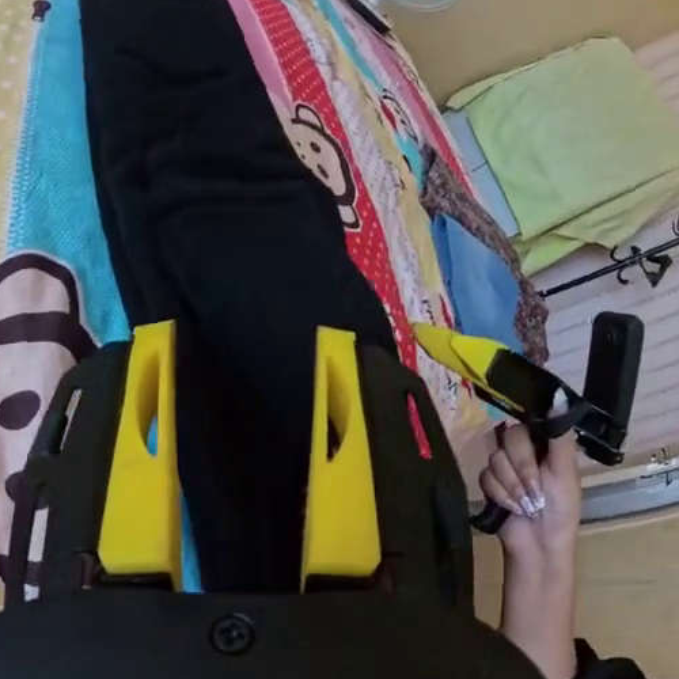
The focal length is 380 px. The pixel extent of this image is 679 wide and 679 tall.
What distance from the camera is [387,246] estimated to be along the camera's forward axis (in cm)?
56.0

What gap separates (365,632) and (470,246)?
2.687 ft

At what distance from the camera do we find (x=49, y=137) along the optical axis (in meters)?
0.20

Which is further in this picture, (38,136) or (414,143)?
(414,143)

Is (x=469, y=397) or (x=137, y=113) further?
(x=469, y=397)

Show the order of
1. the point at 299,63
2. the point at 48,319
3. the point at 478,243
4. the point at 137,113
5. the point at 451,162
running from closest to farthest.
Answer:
the point at 48,319, the point at 137,113, the point at 299,63, the point at 478,243, the point at 451,162

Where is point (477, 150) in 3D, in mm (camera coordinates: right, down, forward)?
(864, -1104, 2100)

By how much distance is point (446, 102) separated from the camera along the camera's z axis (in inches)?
85.98

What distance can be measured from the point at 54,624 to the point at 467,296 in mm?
756

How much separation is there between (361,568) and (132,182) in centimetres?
26.0

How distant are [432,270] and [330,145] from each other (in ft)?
0.91

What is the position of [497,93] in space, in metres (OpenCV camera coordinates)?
(1.030, -1.456, 1.993)

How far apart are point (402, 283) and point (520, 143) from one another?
6.621 ft

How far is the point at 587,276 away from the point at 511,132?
0.93 m

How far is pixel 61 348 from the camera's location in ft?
0.55

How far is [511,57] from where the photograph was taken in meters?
1.88

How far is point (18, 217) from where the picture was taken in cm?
16.9

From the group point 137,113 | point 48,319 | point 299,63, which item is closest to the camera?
point 48,319

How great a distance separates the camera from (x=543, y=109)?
188.3cm

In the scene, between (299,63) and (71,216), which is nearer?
(71,216)

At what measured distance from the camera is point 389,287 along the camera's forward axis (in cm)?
50.4

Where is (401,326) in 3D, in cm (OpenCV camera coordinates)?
(7.9, -1.6, 49.3)

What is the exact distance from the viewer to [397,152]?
29.29 inches
